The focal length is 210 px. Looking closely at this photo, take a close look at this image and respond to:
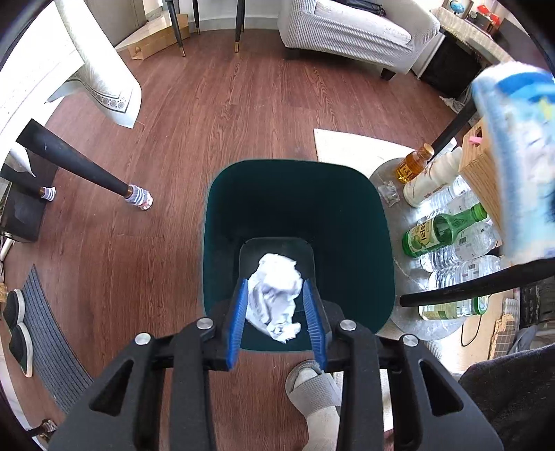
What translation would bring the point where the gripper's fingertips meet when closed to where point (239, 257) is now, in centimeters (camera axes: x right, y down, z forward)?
(-8.3, 3.1, 35.8)

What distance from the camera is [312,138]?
63.5 cm

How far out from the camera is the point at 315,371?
15.83 inches

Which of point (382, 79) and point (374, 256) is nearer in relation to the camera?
point (374, 256)

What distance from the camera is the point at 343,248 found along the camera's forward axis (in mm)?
361

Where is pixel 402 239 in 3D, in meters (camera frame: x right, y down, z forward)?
(0.278, 0.021, 0.408)

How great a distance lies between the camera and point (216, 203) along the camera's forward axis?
26.1 centimetres

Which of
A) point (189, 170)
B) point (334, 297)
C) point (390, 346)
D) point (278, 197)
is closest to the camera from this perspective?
point (390, 346)

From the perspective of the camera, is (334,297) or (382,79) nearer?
(334,297)

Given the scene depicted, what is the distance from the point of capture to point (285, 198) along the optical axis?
0.35m

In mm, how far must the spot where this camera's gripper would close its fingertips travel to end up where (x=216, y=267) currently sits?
160

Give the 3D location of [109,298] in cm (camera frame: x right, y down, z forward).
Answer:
(-44.8, 18.5, 42.2)

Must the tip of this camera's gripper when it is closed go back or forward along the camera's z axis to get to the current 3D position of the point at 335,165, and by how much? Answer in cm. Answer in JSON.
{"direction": "forward", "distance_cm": 13.4}

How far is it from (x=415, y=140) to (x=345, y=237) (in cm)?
72.6

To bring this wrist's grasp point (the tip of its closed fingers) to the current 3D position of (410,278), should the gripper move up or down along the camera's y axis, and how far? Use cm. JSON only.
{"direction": "down", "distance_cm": 7.1}

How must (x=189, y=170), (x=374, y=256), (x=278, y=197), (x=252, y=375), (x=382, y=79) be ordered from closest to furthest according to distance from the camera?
(x=374, y=256)
(x=278, y=197)
(x=252, y=375)
(x=189, y=170)
(x=382, y=79)

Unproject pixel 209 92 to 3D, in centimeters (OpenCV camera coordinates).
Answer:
(-25.7, -53.0, 67.4)

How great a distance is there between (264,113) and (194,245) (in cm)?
49.1

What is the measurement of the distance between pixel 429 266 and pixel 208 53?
1295 millimetres

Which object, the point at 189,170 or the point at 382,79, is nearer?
the point at 189,170

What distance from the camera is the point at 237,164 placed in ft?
0.82

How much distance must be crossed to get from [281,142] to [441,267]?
21.79 inches

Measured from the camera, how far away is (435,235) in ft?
0.99

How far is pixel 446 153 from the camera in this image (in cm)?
30.0

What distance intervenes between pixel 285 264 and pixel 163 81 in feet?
3.40

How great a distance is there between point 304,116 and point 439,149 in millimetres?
466

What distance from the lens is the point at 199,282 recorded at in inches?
18.52
